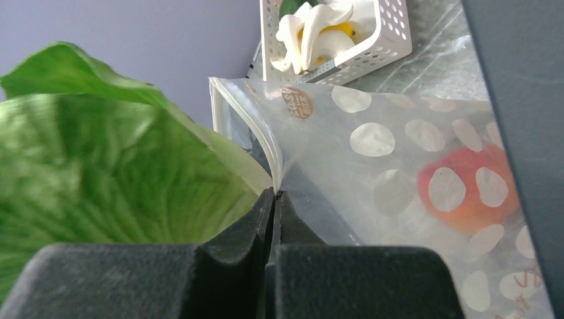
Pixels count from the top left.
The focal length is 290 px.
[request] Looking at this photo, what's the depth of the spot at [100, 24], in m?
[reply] 0.518 m.
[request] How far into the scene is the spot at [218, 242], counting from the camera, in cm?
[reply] 7.9 cm.
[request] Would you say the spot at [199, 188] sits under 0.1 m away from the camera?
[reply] No.
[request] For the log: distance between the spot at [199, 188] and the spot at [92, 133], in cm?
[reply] 4.7 cm.
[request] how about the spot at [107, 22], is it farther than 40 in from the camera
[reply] No.
